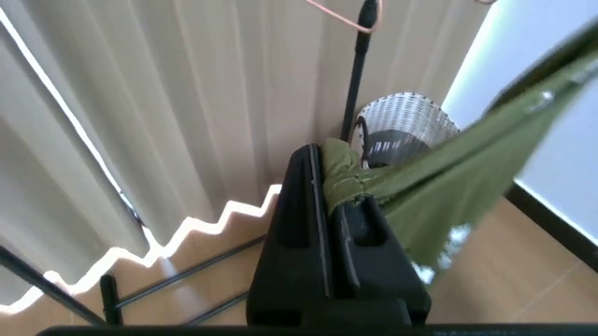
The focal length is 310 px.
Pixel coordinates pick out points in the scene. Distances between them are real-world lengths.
- distance point column 359, row 122 to point column 175, row 218: 27.1 inches.
- depth at point column 555, row 15: 38.0 inches.
- point column 462, row 102 observed depth: 52.1 inches.
- point column 359, row 122 depth: 32.0 inches.
- point column 175, row 218 camera distance: 40.8 inches.
- nearer to lens (point column 420, row 17 / point column 558, row 222): Point column 420, row 17.
- point column 495, row 91 depth from viewpoint: 47.0 inches.
